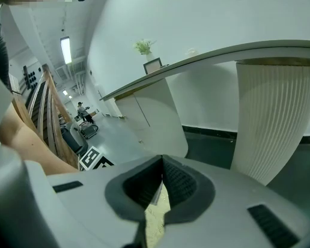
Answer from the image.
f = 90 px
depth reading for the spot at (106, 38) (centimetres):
100
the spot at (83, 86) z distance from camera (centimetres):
426
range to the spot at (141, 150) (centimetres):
119
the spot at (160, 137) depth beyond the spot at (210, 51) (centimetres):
50
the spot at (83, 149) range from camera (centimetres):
163
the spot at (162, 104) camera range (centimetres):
53
